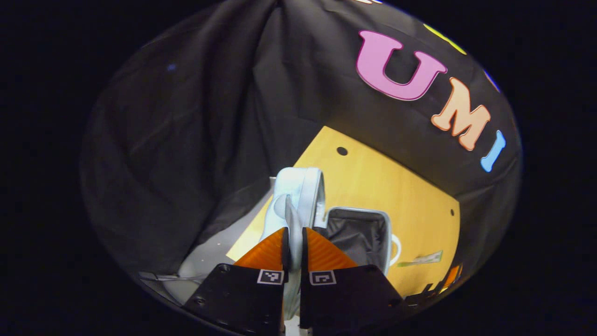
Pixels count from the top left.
- Work out how far point [177, 152] is from the camera's viewpoint.
a: 90.1 centimeters b: 41.0 centimeters c: 434.7 centimeters d: 198.0 centimeters
- b
- From the camera, how far is point [217, 215]?
a: 87.9 centimeters b: 192.2 centimeters c: 40.2 centimeters
- a
- depth check: point [342, 181] beyond point [254, 216]?
a: Yes b: No
- b
- Is it point [213, 121] or point [180, 157] that's farther from the camera?
a: point [180, 157] b: point [213, 121]
- b
- what is distance of point [232, 80] to the camera
a: 330.7 centimeters b: 172.2 centimeters c: 46.7 centimeters d: 89.7 centimeters
- c
